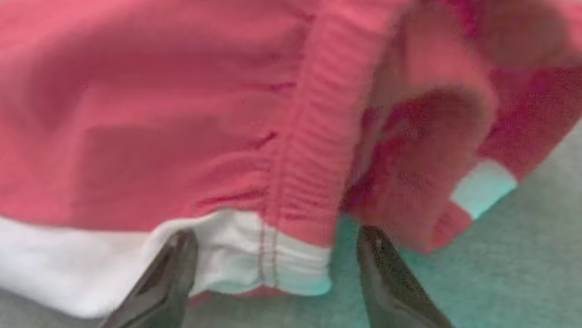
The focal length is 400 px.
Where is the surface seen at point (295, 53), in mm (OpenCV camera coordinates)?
(1, -24, 92)

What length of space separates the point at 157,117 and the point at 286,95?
3.5 centimetres

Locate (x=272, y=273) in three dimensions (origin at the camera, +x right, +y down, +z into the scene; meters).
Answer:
(-0.005, 0.029, 0.103)

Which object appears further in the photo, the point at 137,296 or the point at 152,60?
the point at 152,60

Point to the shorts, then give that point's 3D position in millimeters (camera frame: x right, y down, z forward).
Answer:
(157, 95), at (-35, -18, 105)

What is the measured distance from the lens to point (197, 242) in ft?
0.336

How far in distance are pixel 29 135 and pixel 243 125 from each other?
0.075 metres

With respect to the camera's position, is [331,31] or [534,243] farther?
[534,243]

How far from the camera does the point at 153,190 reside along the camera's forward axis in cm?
11.0

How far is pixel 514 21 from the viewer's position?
0.089m

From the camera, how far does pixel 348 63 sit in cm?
8.1

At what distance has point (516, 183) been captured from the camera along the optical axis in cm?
13.0

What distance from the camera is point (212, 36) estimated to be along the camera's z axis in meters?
0.095

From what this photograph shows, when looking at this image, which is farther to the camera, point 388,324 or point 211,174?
point 211,174

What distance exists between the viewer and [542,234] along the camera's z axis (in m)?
0.124

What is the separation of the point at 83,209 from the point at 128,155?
0.024 m

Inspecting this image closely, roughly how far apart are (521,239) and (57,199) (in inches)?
5.66

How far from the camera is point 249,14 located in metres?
0.092
